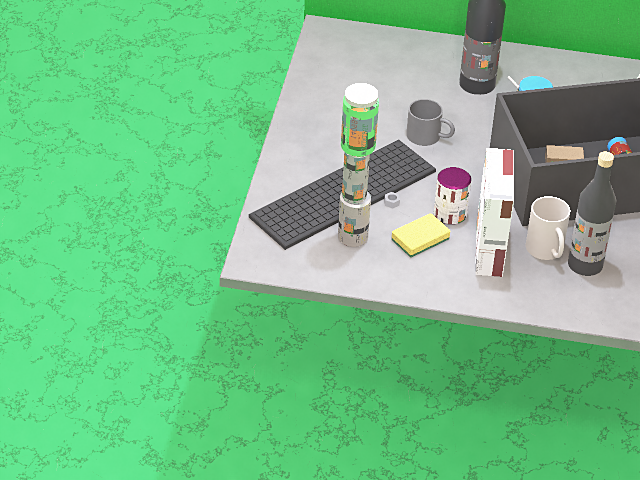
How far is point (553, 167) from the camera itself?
364.5cm

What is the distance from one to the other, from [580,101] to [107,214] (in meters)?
1.438

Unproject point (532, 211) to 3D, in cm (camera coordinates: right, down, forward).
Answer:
(45.1, -6.1, 361.9)

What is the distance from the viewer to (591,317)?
139.60 inches

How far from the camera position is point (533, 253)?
144.57 inches

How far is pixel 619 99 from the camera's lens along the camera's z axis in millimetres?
3896

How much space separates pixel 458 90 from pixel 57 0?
5.880ft

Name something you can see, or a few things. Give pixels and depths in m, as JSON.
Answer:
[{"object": "bottle", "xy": [593, 221], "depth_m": 3.533}, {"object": "mug", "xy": [547, 228], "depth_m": 3.609}]

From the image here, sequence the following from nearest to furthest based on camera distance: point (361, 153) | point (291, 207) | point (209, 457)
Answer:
point (361, 153)
point (291, 207)
point (209, 457)

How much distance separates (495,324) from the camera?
354.1 centimetres

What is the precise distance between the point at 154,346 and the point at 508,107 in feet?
3.672

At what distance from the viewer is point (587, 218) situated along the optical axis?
353.5cm

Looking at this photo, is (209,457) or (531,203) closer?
(531,203)

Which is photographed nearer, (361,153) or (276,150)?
(361,153)

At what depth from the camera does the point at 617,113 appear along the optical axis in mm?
3924

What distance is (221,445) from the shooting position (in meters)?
4.077

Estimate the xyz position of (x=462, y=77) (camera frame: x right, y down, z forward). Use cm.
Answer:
(34.2, -39.0, 408.5)

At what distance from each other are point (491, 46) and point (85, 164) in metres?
1.367
